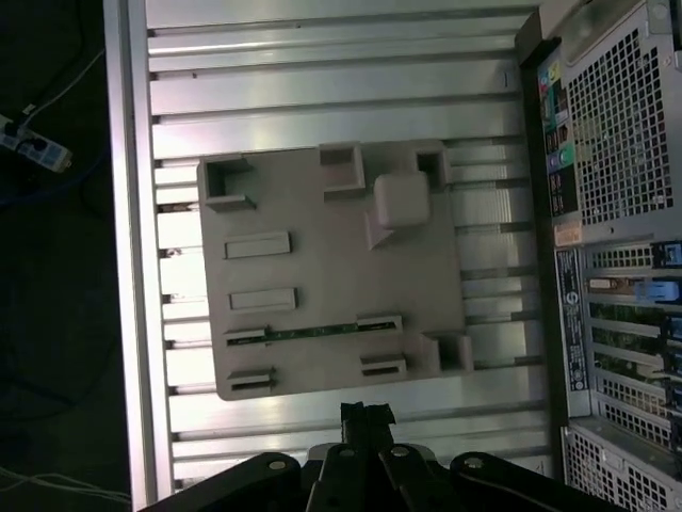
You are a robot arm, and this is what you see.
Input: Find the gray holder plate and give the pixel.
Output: 319,256
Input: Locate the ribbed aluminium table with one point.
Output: 319,86
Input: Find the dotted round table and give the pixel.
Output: no dotted round table visible
